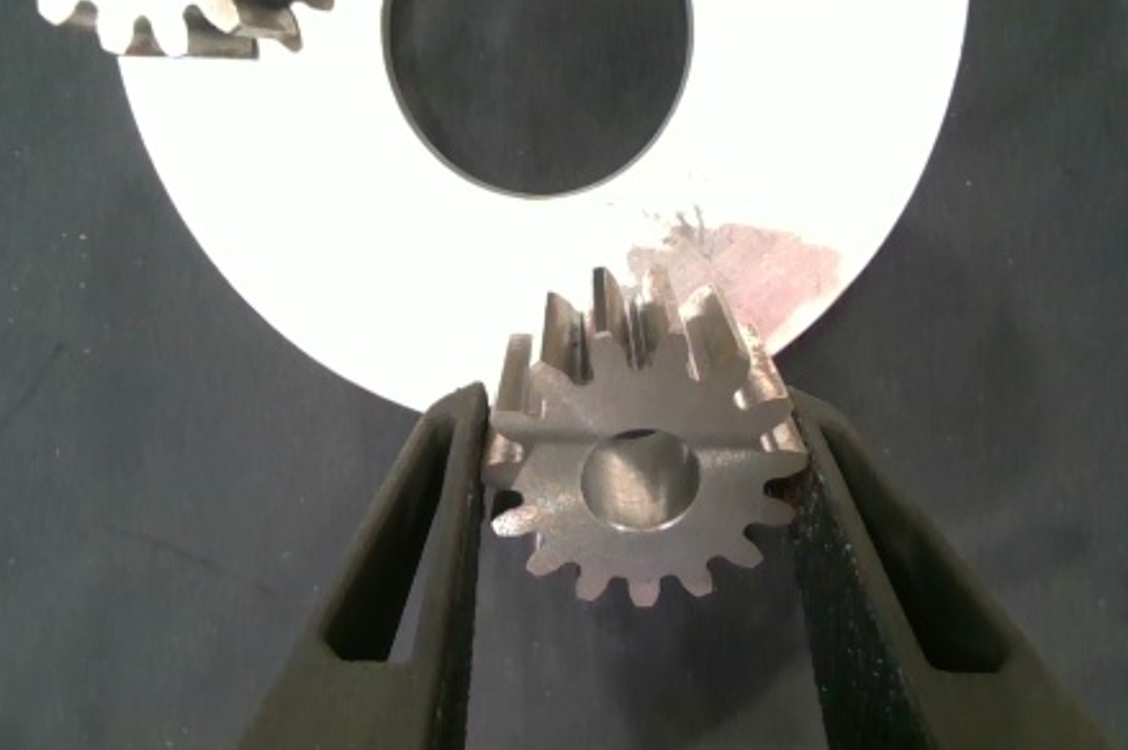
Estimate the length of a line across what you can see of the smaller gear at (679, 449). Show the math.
Real size ≈ 3.8 cm
Opposite edges: (496, 404), (788, 477)
Size in the image = √((788 − 496)² + (477 − 404)²) = 301 px
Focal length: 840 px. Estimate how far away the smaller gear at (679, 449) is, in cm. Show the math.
Depth = focal length × real size / size in the image = 840 × 3.8 / 301 = 10.6 cm
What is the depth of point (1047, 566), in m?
0.187
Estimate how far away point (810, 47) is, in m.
0.138
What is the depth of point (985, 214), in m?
0.156
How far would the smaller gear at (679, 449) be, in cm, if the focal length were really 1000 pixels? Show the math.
Depth = focal length × real size / size in the image = 1000 × 3.8 / 301 = 12.6 cm
